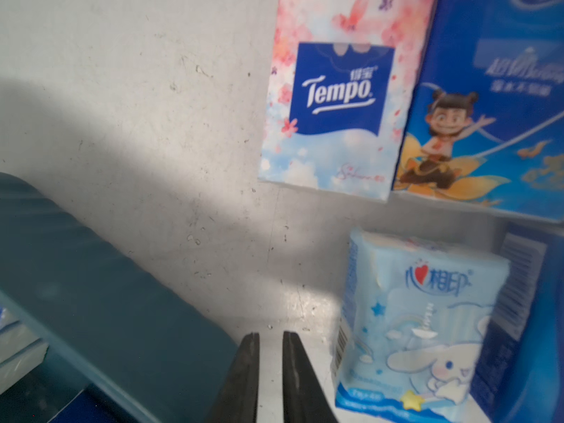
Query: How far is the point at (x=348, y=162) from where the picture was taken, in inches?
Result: 3.5 in
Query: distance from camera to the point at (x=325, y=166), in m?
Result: 0.091 m
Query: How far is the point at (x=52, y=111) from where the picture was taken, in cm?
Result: 13.4 cm
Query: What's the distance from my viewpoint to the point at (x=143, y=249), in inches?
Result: 5.5 in
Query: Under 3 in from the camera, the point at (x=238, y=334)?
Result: nope
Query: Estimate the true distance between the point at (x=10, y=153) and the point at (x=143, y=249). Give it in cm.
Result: 10.7 cm
